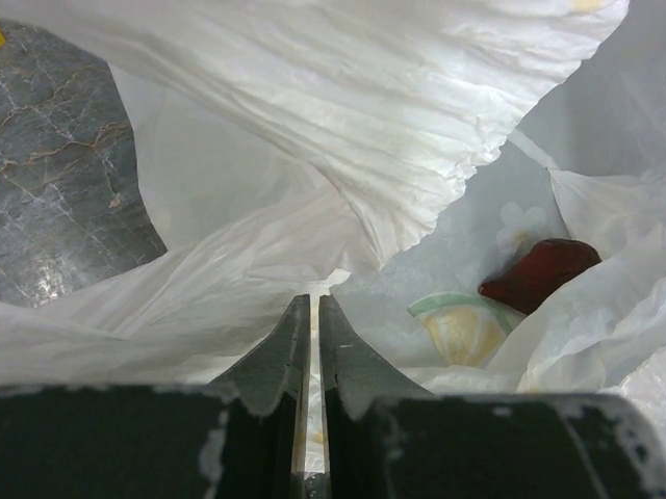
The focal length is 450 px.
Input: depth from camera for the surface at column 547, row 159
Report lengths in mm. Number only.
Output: 288
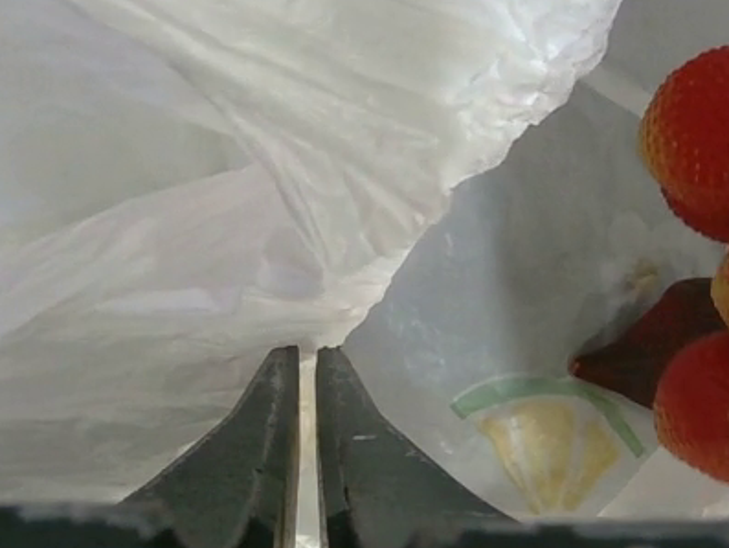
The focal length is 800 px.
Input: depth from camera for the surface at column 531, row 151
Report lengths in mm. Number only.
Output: 257
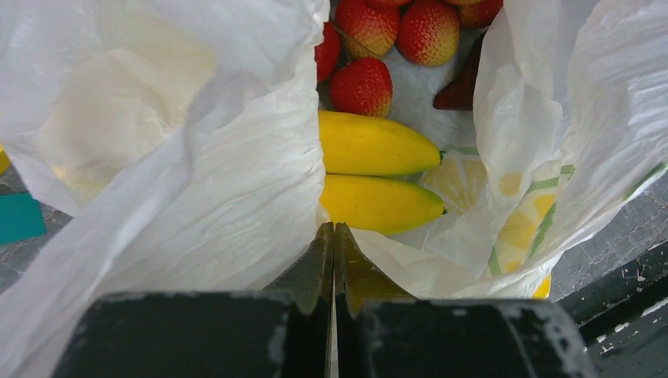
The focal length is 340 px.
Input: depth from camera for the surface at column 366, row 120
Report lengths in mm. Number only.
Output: 182
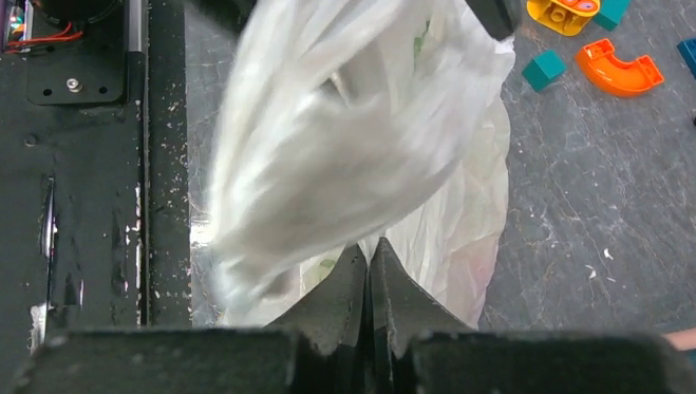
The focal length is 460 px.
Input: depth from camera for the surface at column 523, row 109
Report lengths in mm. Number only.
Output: 424
